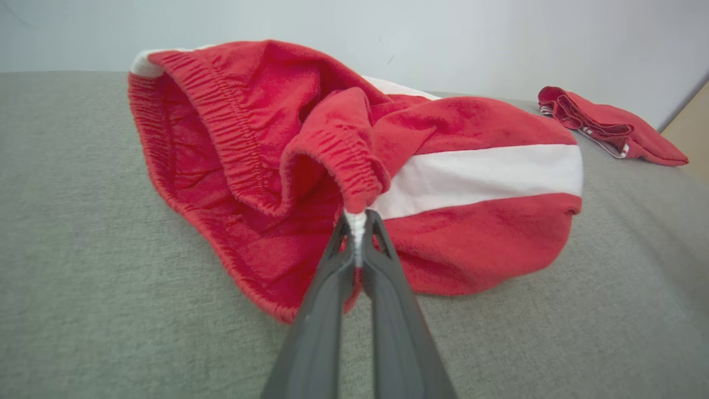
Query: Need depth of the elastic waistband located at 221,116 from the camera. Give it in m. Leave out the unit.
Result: 0.122
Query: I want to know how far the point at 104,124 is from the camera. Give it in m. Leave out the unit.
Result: 0.184
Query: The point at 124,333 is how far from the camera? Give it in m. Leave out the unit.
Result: 0.098
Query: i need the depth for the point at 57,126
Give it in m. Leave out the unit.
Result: 0.176
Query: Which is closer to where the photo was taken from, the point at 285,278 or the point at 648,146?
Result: point at 285,278
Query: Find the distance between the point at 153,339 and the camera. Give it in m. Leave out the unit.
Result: 0.099
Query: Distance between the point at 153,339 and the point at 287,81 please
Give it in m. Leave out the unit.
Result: 0.129
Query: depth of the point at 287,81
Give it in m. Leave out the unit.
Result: 0.142
